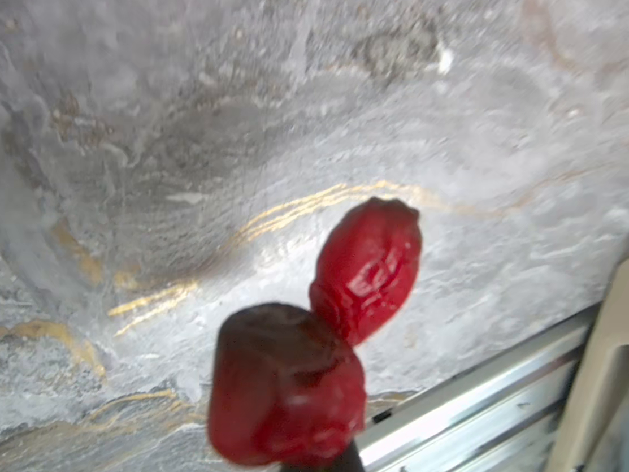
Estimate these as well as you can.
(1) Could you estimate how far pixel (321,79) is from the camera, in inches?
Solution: 5.4 in
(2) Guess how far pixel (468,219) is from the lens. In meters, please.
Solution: 0.174 m
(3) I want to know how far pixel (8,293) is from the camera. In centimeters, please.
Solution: 12.8 cm
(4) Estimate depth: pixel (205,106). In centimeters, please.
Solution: 12.8 cm
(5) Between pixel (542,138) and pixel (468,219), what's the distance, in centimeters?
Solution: 4.9 cm
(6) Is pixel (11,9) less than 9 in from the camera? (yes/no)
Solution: Yes
